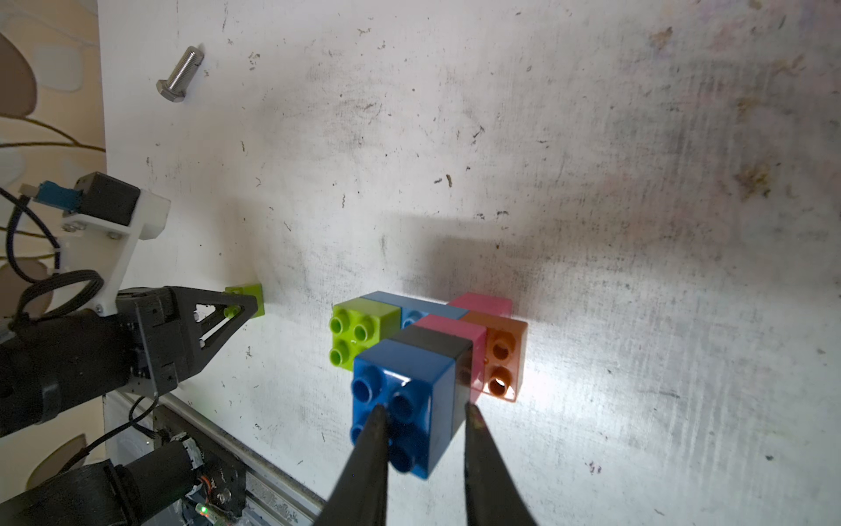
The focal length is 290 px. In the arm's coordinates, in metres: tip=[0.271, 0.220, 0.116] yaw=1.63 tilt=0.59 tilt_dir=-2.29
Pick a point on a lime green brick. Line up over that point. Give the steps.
Lime green brick: at (366, 320)
Where the gripper would land: (429, 424)
Error right in the image ≈ -0.061 m
Error up in the image ≈ 0.013 m
Image right, in the arm's axes = (cos(yaw), sin(yaw)) = (cos(1.63), sin(1.63)) = (-0.059, 0.998)
Image up, in the arm's axes = (-sin(yaw), cos(yaw)) = (-0.998, -0.059)
Move = error right · image right + error up · image up = -0.061 · (-0.059, 0.998) + 0.013 · (-0.998, -0.059) = (-0.009, -0.062) m
New position = tip + move = (0.271, 0.220) + (-0.009, -0.062) = (0.262, 0.158) m
Length of the move = √((-0.009)² + (-0.062)²) = 0.063 m
Lined up before moving (within 0.02 m)? 0.063 ≥ 0.02, so no
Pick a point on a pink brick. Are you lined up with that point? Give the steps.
Pink brick: at (495, 305)
Where the gripper would land: (429, 424)
Error right in the image ≈ -0.001 m
Error up in the image ≈ 0.017 m
Image right, in the arm's axes = (cos(yaw), sin(yaw)) = (cos(1.63), sin(1.63)) = (-0.059, 0.998)
Image up, in the arm's axes = (-sin(yaw), cos(yaw)) = (-0.998, -0.059)
Move = error right · image right + error up · image up = -0.001 · (-0.059, 0.998) + 0.017 · (-0.998, -0.059) = (-0.017, -0.002) m
New position = tip + move = (0.271, 0.220) + (-0.017, -0.002) = (0.254, 0.218) m
Length of the move = √((-0.017)² + (-0.002)²) = 0.017 m
Lined up (within 0.02 m)? 0.017 < 0.02, so yes
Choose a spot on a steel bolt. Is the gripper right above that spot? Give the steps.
Steel bolt: at (173, 86)
Where the gripper would land: (429, 424)
Error right in the image ≈ -0.373 m
Error up in the image ≈ 0.215 m
Image right, in the arm's axes = (cos(yaw), sin(yaw)) = (cos(1.63), sin(1.63)) = (-0.059, 0.998)
Image up, in the arm's axes = (-sin(yaw), cos(yaw)) = (-0.998, -0.059)
Move = error right · image right + error up · image up = -0.373 · (-0.059, 0.998) + 0.215 · (-0.998, -0.059) = (-0.193, -0.385) m
New position = tip + move = (0.271, 0.220) + (-0.193, -0.385) = (0.078, -0.165) m
Length of the move = √((-0.193)² + (-0.385)²) = 0.431 m
Lined up (within 0.02 m)? 0.431 ≥ 0.02, so no
